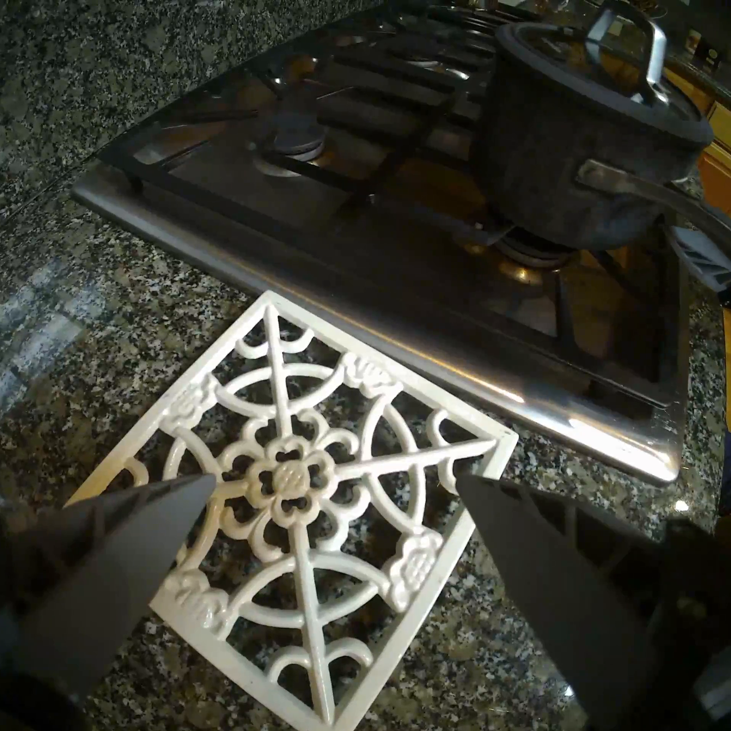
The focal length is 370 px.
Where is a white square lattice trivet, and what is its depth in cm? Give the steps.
Position in the image: (289, 481)
Edges: (191, 645), (386, 357)
Span in pixels = √((386 − 191)² + (645 − 357)²) = 348 px
True span ≈ 17.0 cm
Depth = focal length × true span / span in pixels = 370 × 17.0 / 348 = 18.1 cm
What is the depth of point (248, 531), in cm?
16.8
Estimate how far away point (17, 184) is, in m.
0.28
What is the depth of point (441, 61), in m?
0.41
